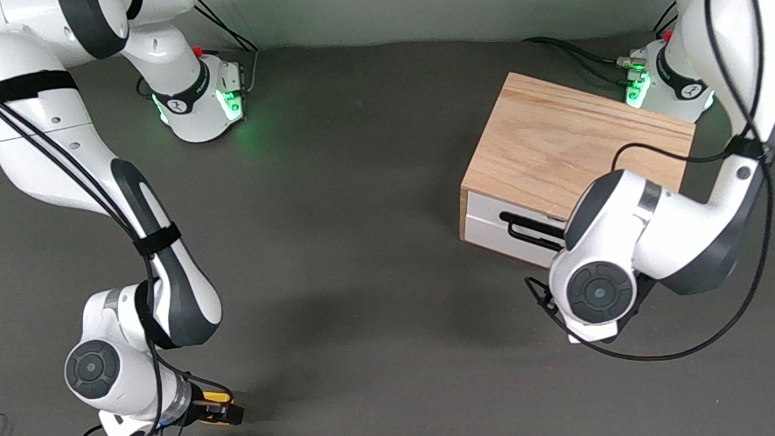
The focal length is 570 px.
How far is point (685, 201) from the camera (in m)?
0.611
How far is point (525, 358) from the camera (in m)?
1.067
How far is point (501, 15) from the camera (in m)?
1.284
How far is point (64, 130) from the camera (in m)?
0.652
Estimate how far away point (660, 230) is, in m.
0.602
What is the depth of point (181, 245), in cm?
76.0
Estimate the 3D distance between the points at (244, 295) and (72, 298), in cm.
35.3
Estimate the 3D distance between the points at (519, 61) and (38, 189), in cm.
101.9
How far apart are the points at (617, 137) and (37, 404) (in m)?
1.164
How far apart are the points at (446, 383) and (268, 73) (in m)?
0.830
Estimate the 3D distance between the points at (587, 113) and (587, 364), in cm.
45.0
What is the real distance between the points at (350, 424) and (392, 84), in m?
0.758
